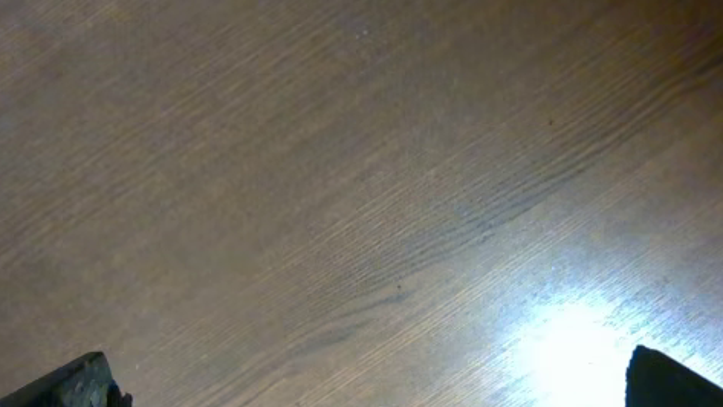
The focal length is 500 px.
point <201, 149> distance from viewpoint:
0.338 m
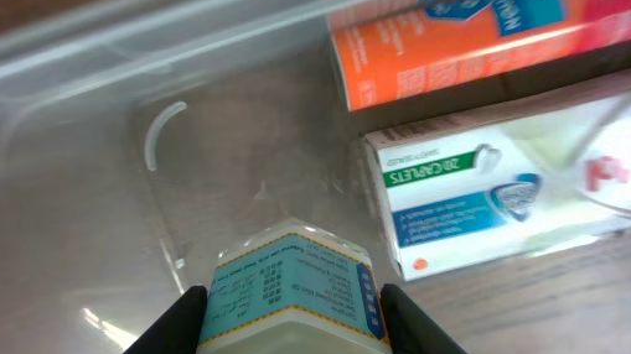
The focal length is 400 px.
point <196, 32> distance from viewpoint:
0.154 m
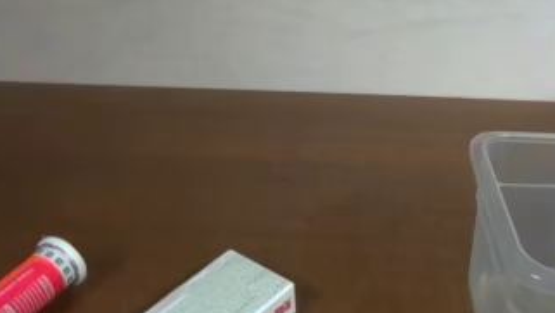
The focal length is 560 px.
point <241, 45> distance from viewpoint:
0.627 m
